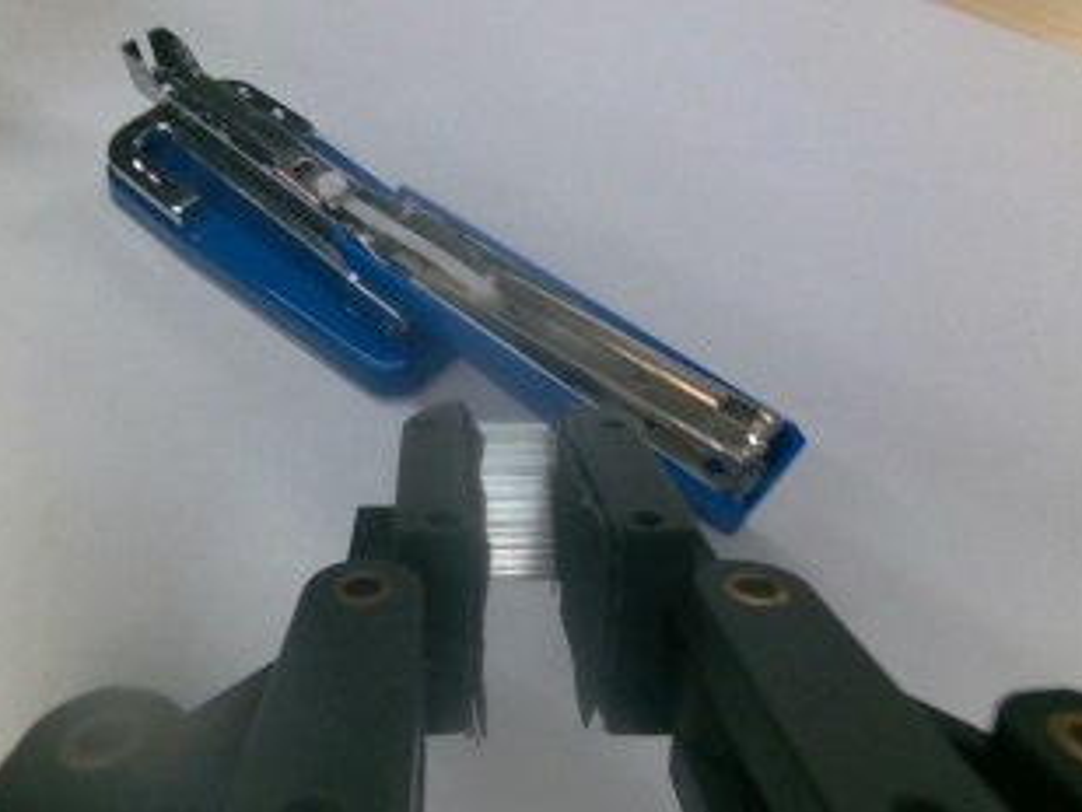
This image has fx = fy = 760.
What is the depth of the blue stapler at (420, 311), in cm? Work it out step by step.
True span ≈ 4.8 cm
Endpoints: (371, 391), (473, 228)
Apparent span = √((473 − 371)² + (391 − 228)²) = 192 px
Depth = focal length × true span / apparent span = 760 × 4.8 / 192 = 19.0 cm
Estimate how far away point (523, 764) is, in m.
0.148
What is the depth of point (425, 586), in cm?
7.6
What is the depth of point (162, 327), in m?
0.211
